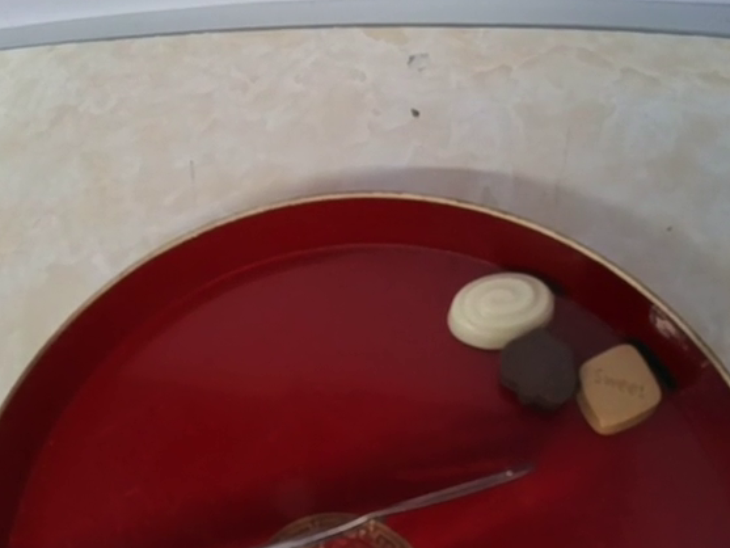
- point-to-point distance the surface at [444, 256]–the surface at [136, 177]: 158 mm
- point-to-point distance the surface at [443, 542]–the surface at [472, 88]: 195 mm
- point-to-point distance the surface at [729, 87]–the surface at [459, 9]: 138 mm
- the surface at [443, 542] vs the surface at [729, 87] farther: The surface at [729, 87]
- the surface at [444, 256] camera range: 259 mm
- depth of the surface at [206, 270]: 270 mm
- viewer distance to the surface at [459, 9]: 328 mm
